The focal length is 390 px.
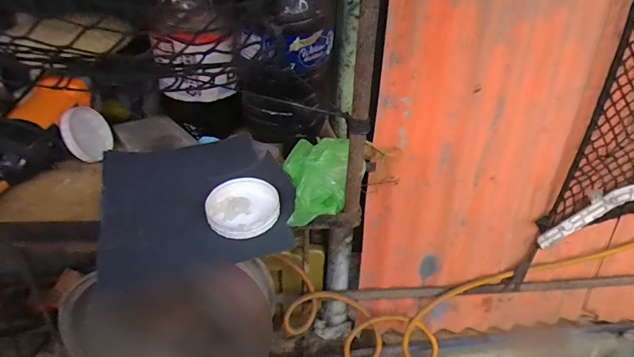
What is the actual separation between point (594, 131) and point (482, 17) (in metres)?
0.373

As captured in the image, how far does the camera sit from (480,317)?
1.101 metres

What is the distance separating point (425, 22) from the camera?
30.78 inches

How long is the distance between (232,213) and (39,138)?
354mm

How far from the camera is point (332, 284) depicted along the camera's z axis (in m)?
1.013

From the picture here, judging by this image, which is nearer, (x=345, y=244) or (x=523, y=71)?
(x=523, y=71)

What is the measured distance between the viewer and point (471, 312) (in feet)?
3.589

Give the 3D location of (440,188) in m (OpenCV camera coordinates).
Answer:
(0.301, 0.025, 0.947)

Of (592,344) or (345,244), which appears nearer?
(345,244)

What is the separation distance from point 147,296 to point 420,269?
66.8 cm

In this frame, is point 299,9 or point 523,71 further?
point 523,71

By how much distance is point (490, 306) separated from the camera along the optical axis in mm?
1095

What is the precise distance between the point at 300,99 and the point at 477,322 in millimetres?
816

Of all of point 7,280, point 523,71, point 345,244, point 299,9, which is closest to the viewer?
point 299,9

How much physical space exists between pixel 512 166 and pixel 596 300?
551 mm

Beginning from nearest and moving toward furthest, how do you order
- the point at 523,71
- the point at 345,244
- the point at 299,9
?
the point at 299,9
the point at 523,71
the point at 345,244

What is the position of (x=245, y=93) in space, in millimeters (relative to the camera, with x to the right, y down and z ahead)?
(-146, -172, 789)

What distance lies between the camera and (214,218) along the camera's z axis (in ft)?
1.728

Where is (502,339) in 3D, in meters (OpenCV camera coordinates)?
(0.512, 0.444, 1.072)

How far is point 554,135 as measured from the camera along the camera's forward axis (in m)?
0.915

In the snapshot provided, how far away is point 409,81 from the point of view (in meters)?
0.826

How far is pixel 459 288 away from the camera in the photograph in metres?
1.022

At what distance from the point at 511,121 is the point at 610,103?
8.10 inches
